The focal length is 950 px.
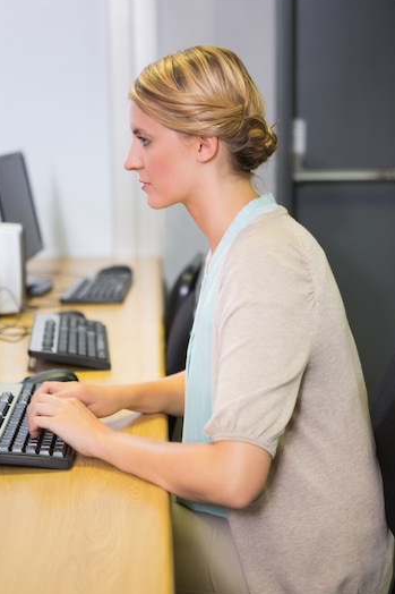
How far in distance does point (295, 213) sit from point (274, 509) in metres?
2.59

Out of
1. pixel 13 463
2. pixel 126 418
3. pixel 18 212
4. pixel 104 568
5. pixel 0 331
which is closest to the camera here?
pixel 104 568

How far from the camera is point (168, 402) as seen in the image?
1.67 meters

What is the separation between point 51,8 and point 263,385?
8.74ft

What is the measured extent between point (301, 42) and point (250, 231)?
2542mm

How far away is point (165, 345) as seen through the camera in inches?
101

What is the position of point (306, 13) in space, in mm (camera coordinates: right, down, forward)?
(417, -1089, 3672)

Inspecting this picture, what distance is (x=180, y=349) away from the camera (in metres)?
2.06

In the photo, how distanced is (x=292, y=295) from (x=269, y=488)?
277mm

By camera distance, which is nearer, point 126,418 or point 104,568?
point 104,568

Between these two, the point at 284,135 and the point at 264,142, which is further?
the point at 284,135

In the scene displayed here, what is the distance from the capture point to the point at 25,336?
95.3 inches

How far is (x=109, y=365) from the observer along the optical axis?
2046mm

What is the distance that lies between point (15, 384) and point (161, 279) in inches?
61.7

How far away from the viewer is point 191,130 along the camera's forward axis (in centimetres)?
137

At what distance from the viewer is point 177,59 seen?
4.55 ft

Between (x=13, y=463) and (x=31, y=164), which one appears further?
(x=31, y=164)

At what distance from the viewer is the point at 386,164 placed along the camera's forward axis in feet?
12.4

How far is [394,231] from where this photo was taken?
3.84 meters

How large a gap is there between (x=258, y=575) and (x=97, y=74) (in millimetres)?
2579

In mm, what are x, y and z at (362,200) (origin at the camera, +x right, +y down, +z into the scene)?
(660, -387, 3818)

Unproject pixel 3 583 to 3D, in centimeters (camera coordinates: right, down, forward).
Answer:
(-21, 31, 104)

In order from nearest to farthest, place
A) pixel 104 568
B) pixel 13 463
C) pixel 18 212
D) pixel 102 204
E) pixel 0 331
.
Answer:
1. pixel 104 568
2. pixel 13 463
3. pixel 0 331
4. pixel 18 212
5. pixel 102 204
